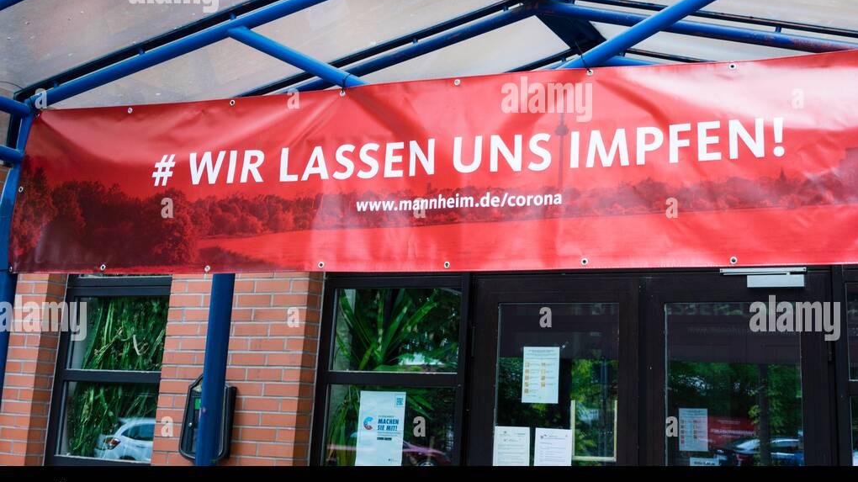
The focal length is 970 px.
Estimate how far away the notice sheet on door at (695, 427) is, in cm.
558.6
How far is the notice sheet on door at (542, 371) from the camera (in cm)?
589.8
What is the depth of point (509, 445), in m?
5.863
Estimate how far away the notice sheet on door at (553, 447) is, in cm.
580.1
